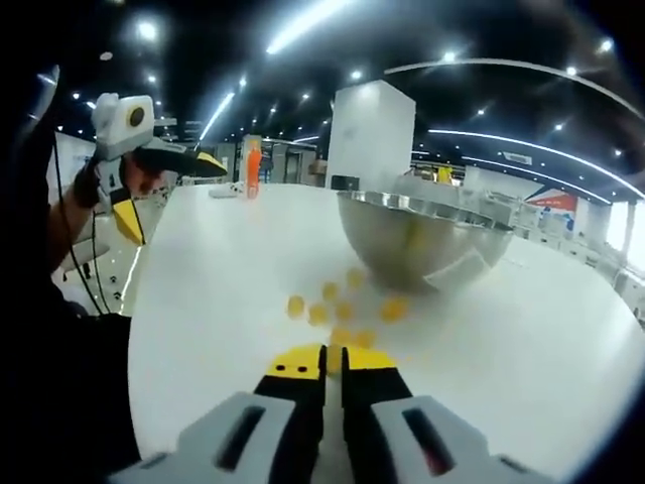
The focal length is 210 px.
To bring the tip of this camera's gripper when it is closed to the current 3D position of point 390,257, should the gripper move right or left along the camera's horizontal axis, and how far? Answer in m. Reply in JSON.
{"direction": "right", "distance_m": 0.036}

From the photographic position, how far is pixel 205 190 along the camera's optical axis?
3.354ft

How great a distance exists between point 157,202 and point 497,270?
656.6 cm

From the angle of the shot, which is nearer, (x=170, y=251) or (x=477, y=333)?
(x=477, y=333)

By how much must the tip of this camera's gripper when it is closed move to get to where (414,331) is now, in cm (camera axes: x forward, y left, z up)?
(1.9, -5.3, -1.3)

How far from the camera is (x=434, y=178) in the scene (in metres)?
2.29

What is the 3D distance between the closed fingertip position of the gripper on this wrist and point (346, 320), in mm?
29

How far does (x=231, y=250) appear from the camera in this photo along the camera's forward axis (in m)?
0.26

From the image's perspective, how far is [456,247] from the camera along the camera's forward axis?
0.13 metres

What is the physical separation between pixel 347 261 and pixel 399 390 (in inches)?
8.28

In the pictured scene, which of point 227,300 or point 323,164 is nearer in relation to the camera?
point 227,300

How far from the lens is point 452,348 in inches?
4.94

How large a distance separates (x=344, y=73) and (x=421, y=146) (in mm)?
3861

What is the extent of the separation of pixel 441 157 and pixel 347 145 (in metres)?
4.40

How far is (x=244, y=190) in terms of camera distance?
2.515ft

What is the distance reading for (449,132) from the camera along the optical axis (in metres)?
4.19

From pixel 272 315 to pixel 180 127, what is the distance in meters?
7.47

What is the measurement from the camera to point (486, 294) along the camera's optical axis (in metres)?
0.21

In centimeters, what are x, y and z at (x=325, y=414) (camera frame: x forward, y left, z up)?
(7.6, 0.3, -8.1)

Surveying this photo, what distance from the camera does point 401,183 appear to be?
2.47m

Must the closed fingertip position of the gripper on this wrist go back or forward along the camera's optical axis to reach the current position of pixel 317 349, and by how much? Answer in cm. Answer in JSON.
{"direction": "back", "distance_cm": 3.0}

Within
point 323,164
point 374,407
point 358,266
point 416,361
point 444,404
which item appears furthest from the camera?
point 323,164

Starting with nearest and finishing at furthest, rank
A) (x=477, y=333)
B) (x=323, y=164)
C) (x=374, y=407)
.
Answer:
(x=374, y=407), (x=477, y=333), (x=323, y=164)

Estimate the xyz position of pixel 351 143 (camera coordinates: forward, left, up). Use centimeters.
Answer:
(308.7, -30.2, 155.5)

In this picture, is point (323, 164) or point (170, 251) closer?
point (170, 251)

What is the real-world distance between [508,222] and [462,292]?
2.11 m

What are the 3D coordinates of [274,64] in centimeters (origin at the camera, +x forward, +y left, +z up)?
(250.3, 95.0, 296.0)
